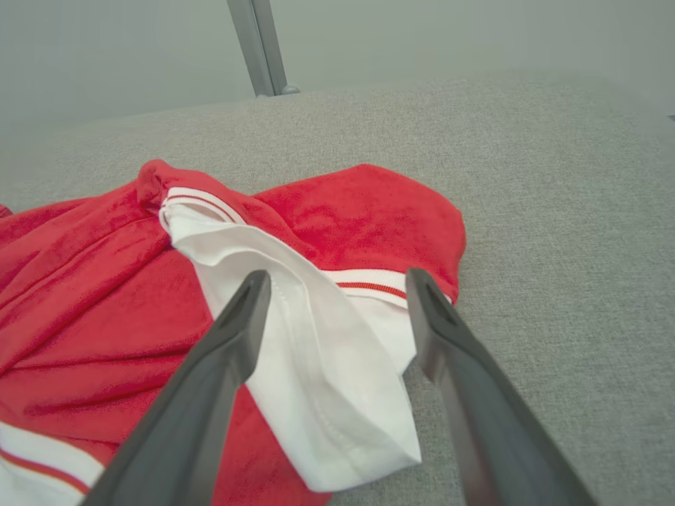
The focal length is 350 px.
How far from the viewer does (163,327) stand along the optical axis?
15.3cm

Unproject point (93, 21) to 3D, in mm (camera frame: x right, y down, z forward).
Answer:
(-425, -406, 567)

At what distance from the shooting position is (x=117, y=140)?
0.346 metres

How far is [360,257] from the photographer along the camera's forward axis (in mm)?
175

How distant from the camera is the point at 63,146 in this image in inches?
13.91

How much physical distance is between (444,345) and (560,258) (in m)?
0.160

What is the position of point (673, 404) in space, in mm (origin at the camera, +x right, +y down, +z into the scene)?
(148, 67, 150)

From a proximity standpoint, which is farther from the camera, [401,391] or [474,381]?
[401,391]

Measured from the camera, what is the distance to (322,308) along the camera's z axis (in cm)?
12.9

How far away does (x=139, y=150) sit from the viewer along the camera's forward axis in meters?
0.319

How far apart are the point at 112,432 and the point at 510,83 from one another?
0.417 metres

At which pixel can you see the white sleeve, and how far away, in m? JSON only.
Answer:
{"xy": [325, 351], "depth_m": 0.121}

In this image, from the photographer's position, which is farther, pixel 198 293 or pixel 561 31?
pixel 561 31

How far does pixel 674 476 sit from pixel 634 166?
0.203 m

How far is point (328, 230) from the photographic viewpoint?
188mm

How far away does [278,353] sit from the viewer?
0.126 m

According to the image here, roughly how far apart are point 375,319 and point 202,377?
0.312 ft

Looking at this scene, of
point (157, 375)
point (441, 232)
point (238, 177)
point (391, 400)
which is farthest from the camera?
point (238, 177)
